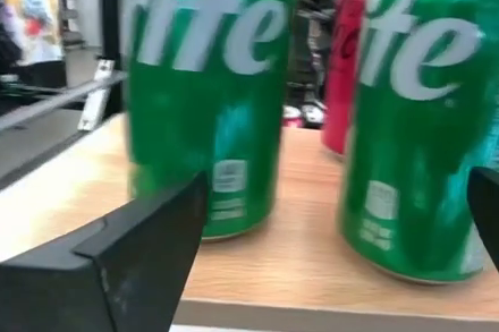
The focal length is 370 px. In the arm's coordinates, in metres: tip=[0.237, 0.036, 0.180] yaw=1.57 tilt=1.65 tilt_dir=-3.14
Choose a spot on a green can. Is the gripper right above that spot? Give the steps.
Green can: pixel (462, 23)
Where the gripper would land: below the image
Offset right in the image: about 0.034 m
Offset up in the image: about 0.017 m
Image right, in the arm's axes = (cos(yaw), sin(yaw)) = (cos(1.57), sin(1.57)) = (0.001, 1.000)
Image up, in the arm's axes = (-sin(yaw), cos(yaw)) = (-1.000, 0.001)
Move = offset right * image right + offset up * image up = 0.034 * (0.001, 1.000) + 0.017 * (-1.000, 0.001) = (-0.017, 0.034) m
New position = tip + move = (0.237, 0.036) + (-0.017, 0.034) = (0.220, 0.070) m
Length of the move = sqrt((-0.017)^2 + 0.034^2) = 0.038 m
Lined up (within 0.02 m)? 0.038 >= 0.02, so no
